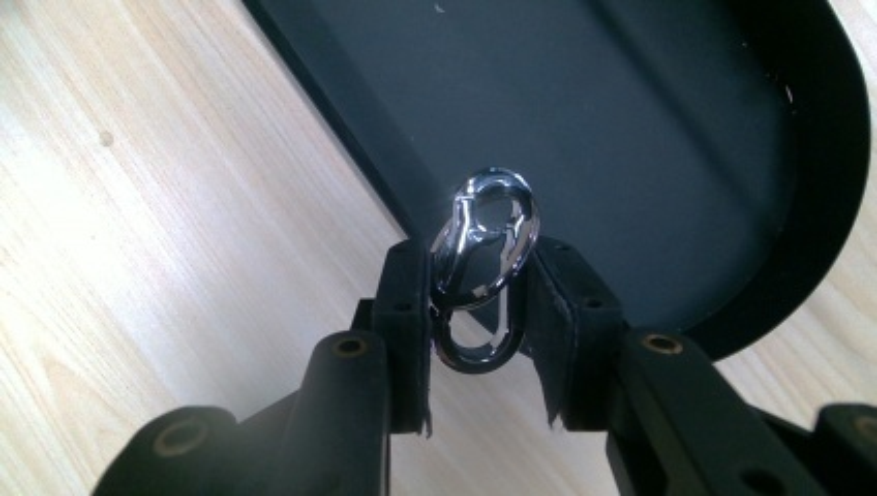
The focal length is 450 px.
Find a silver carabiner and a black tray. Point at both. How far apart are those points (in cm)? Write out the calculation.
Silver carabiner: at (495, 184), depth ≈ 10.6 cm
Black tray: at (671, 112), depth ≈ 17.7 cm
Offset in the image plane ≈ 8.8 cm
Depth offset = 17.7 - 10.6 = 7.1 cm
Straight-line distance = √(offset in the image plane² + depth offset²) = √(8.8² + 7.1²) = 11.3 cm
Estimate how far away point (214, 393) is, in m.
0.193
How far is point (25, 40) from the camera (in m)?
0.184
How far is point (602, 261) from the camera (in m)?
0.183
